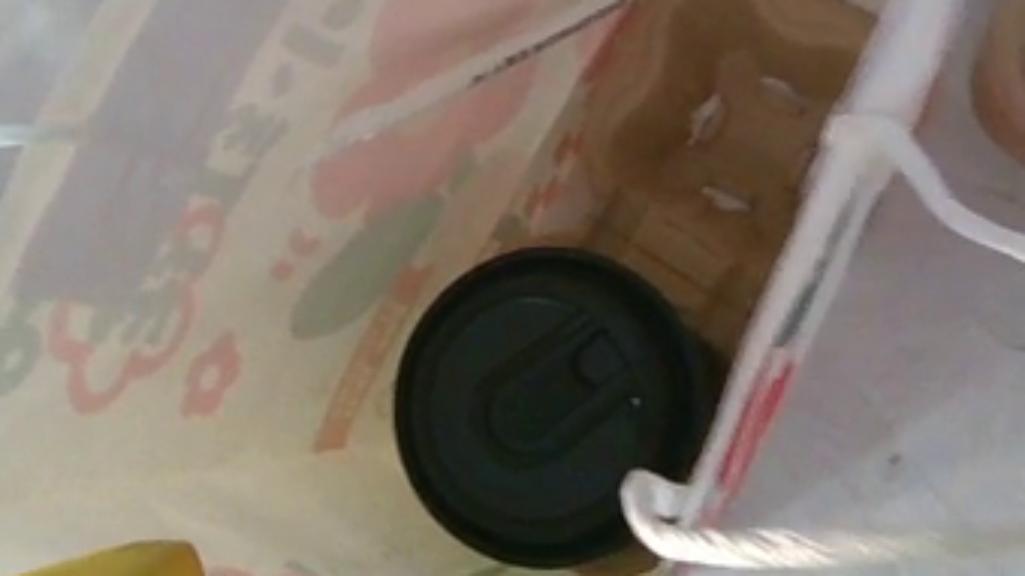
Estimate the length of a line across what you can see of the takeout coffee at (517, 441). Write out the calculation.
True size ≈ 8.7 cm
Edge pixels: (450, 531), (640, 278)
Size in pixels = sqrt((640 - 450)^2 + (531 - 278)^2) = 316 px
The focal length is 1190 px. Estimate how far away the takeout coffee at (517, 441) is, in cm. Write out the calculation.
Depth = focal length * true size / size in pixels = 1190 * 8.7 / 316 = 32.8 cm
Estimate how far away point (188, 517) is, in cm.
26.7
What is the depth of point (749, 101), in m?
0.45
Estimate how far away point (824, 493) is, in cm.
42.9
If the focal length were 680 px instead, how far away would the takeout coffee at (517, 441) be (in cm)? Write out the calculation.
Depth = focal length * true size / size in pixels = 680 * 8.7 / 316 = 18.7 cm
